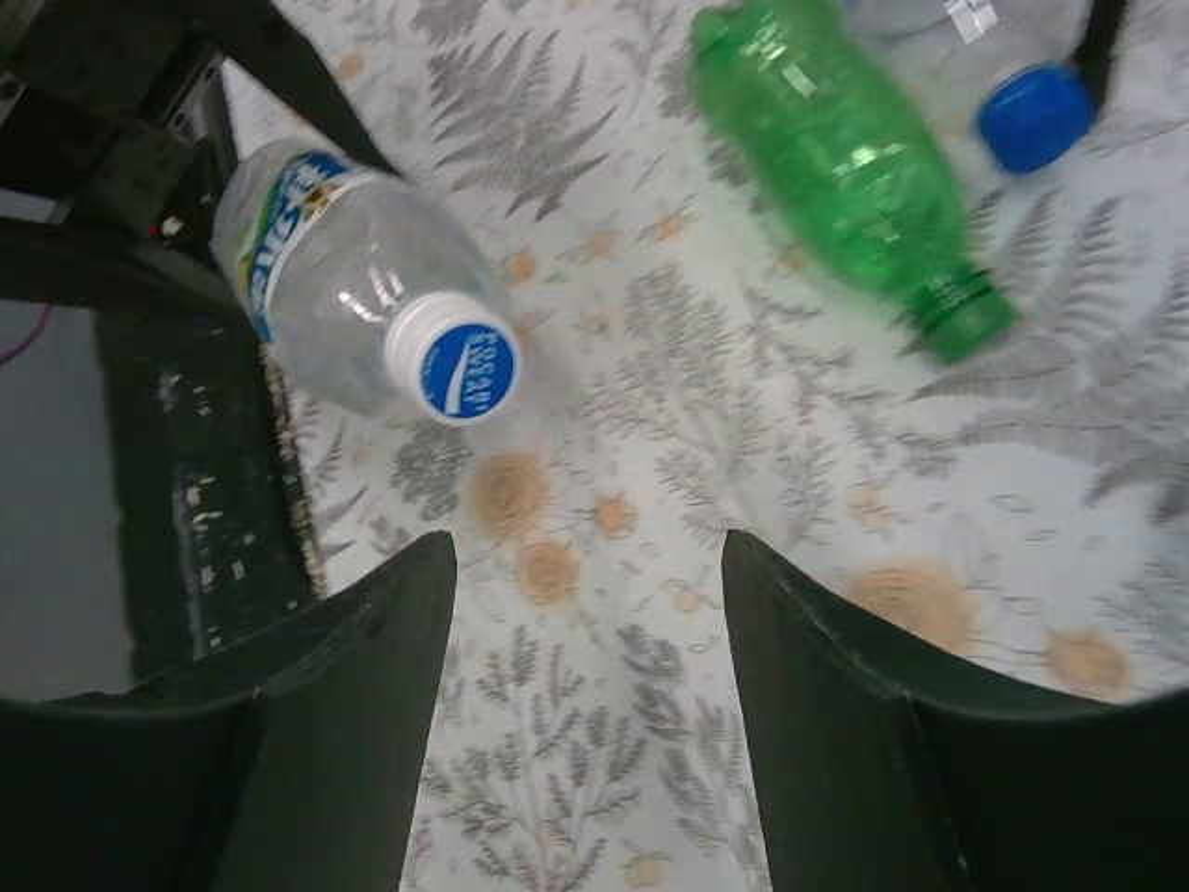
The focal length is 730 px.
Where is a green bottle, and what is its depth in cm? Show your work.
Location: (844, 157)
Endpoints: (786, 221), (920, 119)
Size in the image = √((920 - 786)² + (221 - 119)²) = 168 px
Physical size ≈ 5.8 cm
Depth = focal length · physical size / size in the image = 730 · 5.8 / 168 = 25.2 cm
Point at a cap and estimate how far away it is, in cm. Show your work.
Location: (452, 354)
Endpoints: (401, 312), (506, 401)
Size in the image = √((506 - 401)² + (401 - 312)²) = 138 px
Physical size ≈ 3.4 cm
Depth = focal length · physical size / size in the image = 730 · 3.4 / 138 = 18.0 cm
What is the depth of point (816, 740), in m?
0.084
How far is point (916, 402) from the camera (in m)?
0.271
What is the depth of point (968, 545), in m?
0.251
